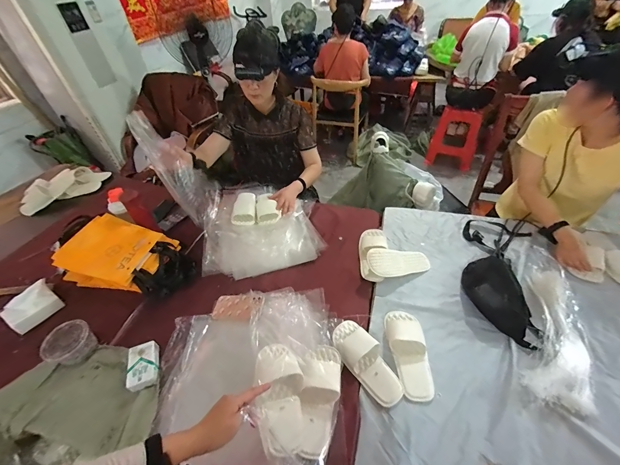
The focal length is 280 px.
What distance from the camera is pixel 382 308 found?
84.5cm

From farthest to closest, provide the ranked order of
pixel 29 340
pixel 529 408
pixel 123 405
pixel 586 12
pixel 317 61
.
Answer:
pixel 317 61, pixel 586 12, pixel 29 340, pixel 123 405, pixel 529 408

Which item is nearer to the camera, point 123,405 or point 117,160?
point 123,405

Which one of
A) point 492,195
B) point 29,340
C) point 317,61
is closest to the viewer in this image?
point 29,340

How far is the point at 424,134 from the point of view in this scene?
2.37m

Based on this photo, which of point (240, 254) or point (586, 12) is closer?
point (240, 254)

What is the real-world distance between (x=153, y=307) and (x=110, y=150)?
1525mm

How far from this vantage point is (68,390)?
2.308 feet

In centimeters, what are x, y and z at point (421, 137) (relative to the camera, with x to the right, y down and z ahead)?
(95.8, -81.4, 237.0)

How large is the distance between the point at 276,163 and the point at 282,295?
0.70m

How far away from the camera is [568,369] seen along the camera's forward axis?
645mm

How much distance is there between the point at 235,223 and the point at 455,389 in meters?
0.86

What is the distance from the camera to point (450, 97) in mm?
2026

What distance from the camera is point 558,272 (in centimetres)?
81.3

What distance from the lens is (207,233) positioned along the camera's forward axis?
3.409 ft

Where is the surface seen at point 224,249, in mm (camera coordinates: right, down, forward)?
(-296, 60, 964)

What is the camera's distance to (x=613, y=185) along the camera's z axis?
0.88 m

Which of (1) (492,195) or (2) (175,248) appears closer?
(2) (175,248)

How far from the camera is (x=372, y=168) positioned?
151.4 centimetres

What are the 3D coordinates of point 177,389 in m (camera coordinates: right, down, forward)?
(-0.328, 0.388, 0.683)

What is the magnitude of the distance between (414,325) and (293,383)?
36.3 centimetres

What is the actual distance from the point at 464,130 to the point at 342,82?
101.5 cm

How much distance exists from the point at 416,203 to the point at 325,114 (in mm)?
1462
